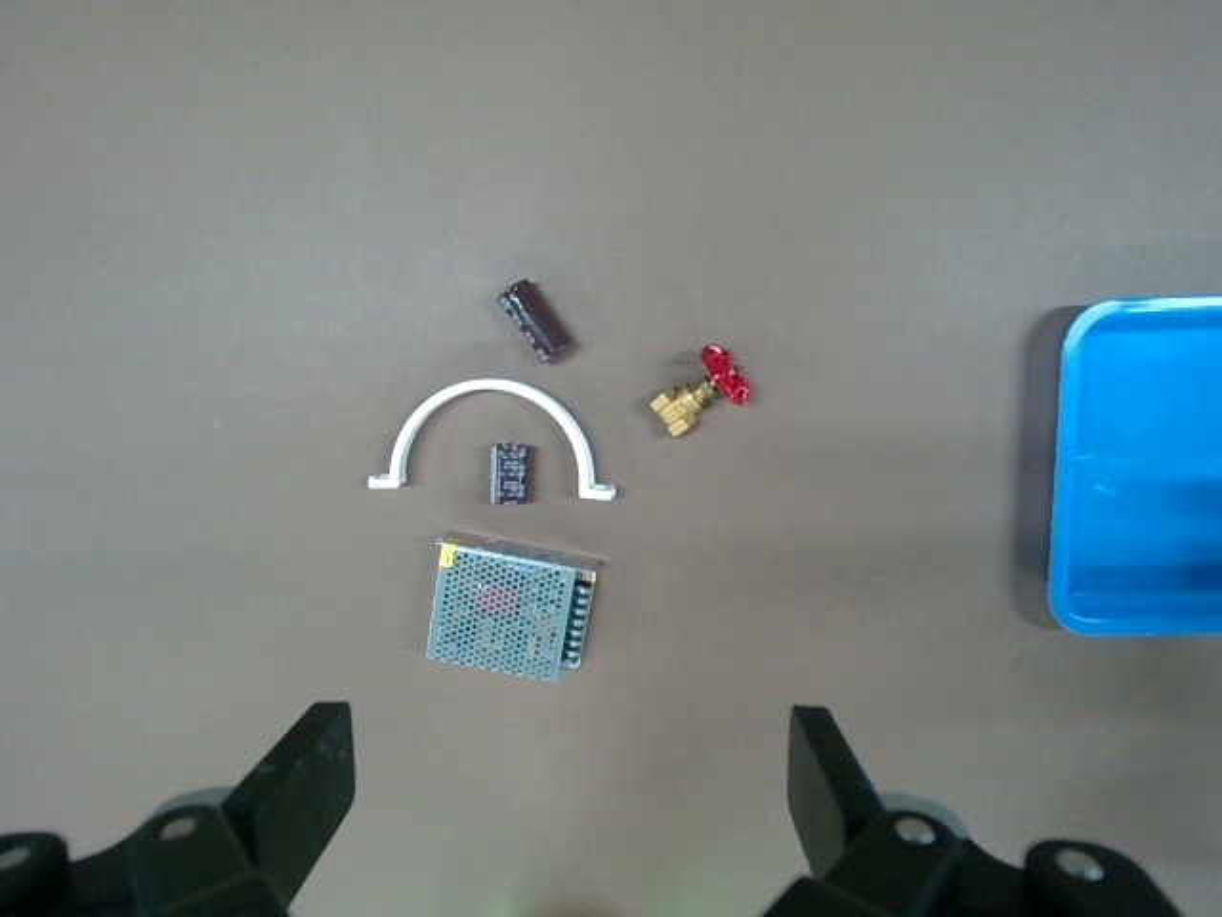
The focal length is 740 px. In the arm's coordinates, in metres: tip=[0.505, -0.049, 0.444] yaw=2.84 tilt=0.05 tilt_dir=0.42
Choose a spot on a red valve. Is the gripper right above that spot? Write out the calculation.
Red valve: pixel (732, 383)
Spot straight below the gripper: (624, 477)
Error right in the image ≈ 0.083 m
Error up in the image ≈ 0.076 m
Image right, in the arm's axes = (cos(yaw), sin(yaw)) = (cos(2.84), sin(2.84)) = (-0.955, 0.297)
Image up, in the arm's axes = (-sin(yaw), cos(yaw)) = (-0.297, -0.955)
Move = error right × image right + error up × image up = 0.083 × (-0.955, 0.297) + 0.076 × (-0.297, -0.955) = (-0.102, -0.048) m
New position = tip + move = (0.505, -0.049) + (-0.102, -0.048) = (0.403, -0.097) m
Distance to move = √((-0.102)² + (-0.048)²) = 0.113 m
Lined up (within 0.02 m)? 0.113 ≥ 0.02, so no
